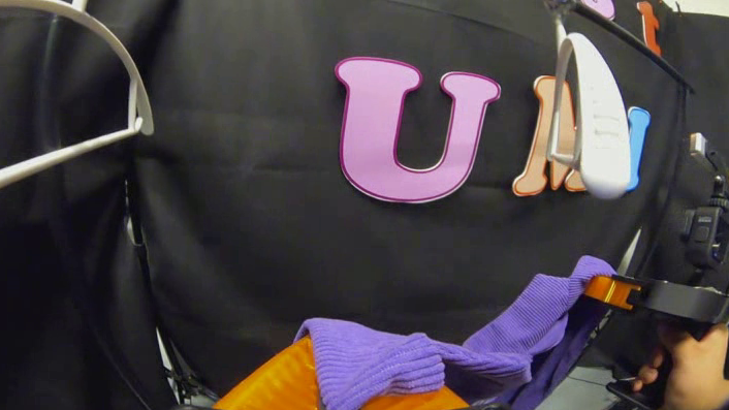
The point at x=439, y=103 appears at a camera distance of 58 cm.
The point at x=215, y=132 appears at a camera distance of 46 cm.
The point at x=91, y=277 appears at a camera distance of 34 cm.
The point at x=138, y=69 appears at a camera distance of 35 cm.
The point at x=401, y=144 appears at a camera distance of 59 cm.
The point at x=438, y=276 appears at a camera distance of 69 cm.
